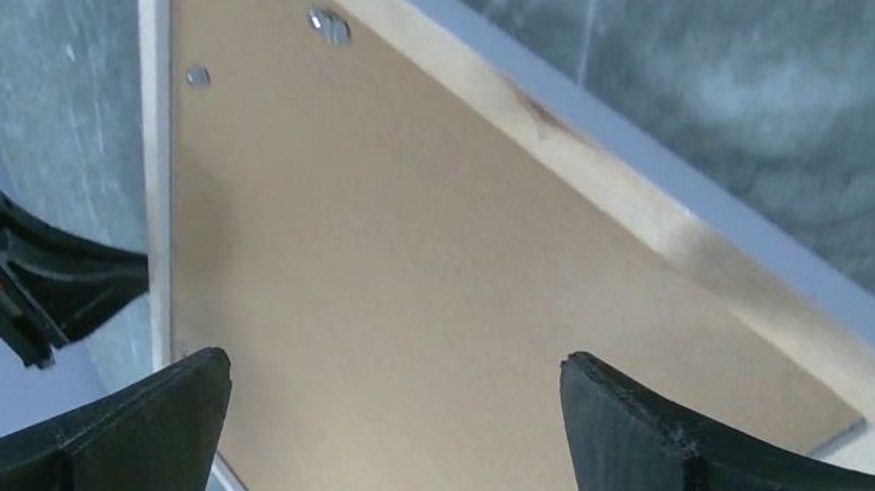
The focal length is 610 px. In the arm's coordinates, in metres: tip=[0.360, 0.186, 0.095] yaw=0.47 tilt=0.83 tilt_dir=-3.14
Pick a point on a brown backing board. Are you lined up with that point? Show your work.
Brown backing board: pixel (400, 268)
Spot straight below the gripper: (570, 255)
Error right in the image ≈ -0.078 m
Error up in the image ≈ -0.034 m
Image right, in the arm's axes = (cos(yaw), sin(yaw)) = (cos(0.47), sin(0.47)) = (0.892, 0.453)
Image up, in the arm's axes = (-sin(yaw), cos(yaw)) = (-0.453, 0.892)
Move = error right * image right + error up * image up = -0.078 * (0.892, 0.453) + (-0.034) * (-0.453, 0.892) = (-0.054, -0.066) m
New position = tip + move = (0.360, 0.186) + (-0.054, -0.066) = (0.306, 0.120) m
Distance to move = sqrt((-0.054)^2 + (-0.066)^2) = 0.085 m
Lined up (within 0.02 m)? 0.085 >= 0.02, so no
